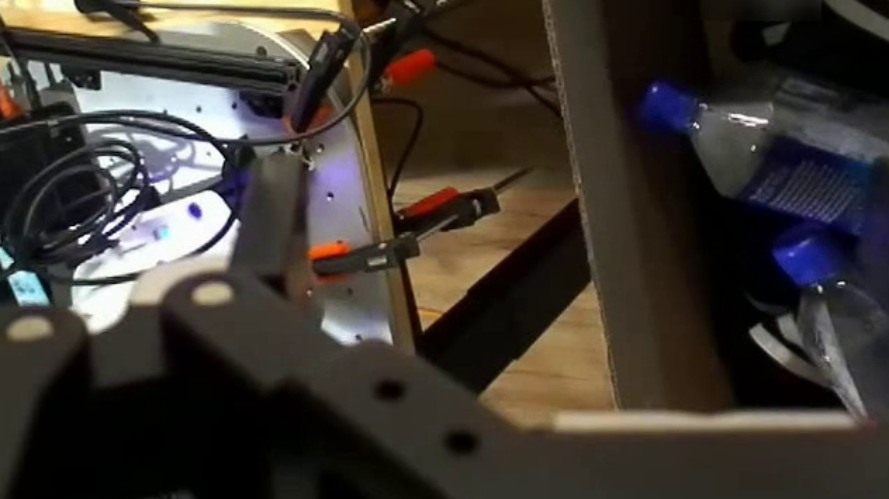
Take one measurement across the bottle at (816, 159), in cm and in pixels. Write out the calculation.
Physical size ≈ 7.0 cm
Edges: (801, 215), (837, 87)
Size in pixels = √((837 - 801)² + (215 - 87)²) = 133 px
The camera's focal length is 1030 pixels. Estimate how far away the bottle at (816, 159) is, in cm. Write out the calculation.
Depth = focal length × physical size / size in pixels = 1030 × 7.0 / 133 = 54.2 cm
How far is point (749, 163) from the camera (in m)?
0.521
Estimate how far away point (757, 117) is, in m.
0.517
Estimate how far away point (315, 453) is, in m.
0.091
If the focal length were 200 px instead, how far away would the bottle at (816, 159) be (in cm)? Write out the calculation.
Depth = focal length × physical size / size in pixels = 200 × 7.0 / 133 = 10.5 cm
